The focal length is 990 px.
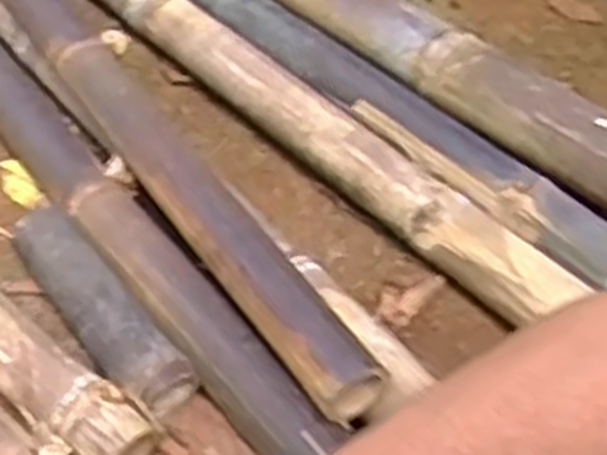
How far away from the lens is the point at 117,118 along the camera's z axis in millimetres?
981

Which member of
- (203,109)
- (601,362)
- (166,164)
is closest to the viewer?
(601,362)

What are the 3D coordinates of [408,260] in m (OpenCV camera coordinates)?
(0.102, 0.032, 1.023)

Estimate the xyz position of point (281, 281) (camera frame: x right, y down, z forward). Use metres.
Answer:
(-0.020, 0.046, 0.862)

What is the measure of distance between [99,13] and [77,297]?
1.796ft

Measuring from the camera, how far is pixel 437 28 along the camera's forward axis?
3.699 feet

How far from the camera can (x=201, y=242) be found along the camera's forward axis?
0.90m

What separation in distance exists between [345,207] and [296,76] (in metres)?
0.16

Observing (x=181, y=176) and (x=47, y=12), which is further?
(x=47, y=12)

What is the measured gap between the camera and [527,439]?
0.34m

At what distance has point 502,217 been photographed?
102.4 centimetres

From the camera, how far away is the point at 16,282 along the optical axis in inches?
37.50

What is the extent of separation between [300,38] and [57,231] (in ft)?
1.30

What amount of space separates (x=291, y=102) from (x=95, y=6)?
1.211 ft

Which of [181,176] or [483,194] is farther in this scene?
[483,194]

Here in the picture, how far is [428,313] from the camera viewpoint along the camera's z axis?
102.6 cm

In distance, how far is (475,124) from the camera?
113.6 centimetres

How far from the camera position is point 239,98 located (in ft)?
3.64

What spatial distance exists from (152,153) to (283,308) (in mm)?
216

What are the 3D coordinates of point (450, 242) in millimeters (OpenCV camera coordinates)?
(138, 12, 982)

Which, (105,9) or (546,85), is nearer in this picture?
(546,85)

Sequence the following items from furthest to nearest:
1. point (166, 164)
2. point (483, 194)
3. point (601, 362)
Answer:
1. point (483, 194)
2. point (166, 164)
3. point (601, 362)

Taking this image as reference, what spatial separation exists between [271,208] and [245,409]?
296mm
